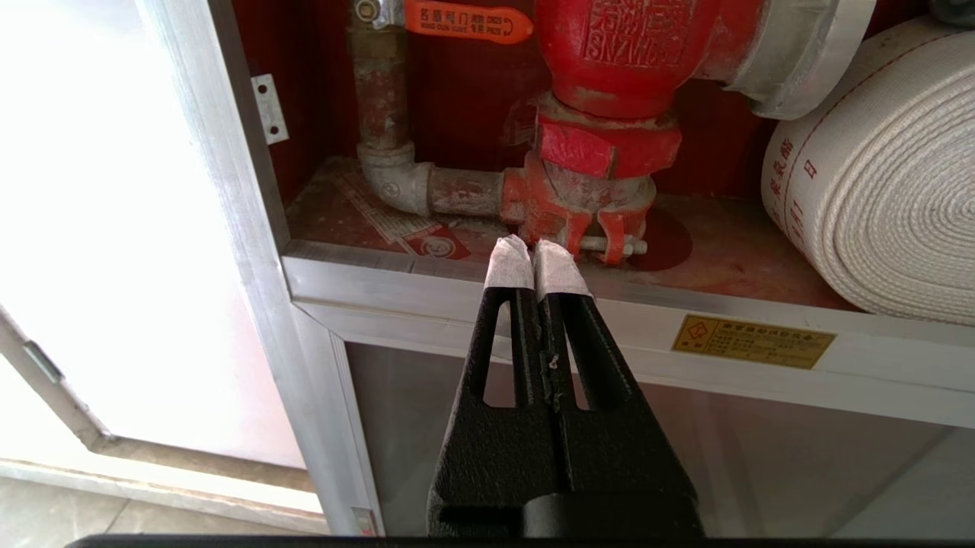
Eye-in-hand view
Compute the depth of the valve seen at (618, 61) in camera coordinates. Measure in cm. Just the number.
26.1
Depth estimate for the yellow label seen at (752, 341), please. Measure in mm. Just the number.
319
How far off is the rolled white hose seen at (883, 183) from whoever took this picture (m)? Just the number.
0.283
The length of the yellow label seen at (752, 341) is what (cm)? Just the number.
9.2
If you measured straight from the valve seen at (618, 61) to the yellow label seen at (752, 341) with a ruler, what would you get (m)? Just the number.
0.194
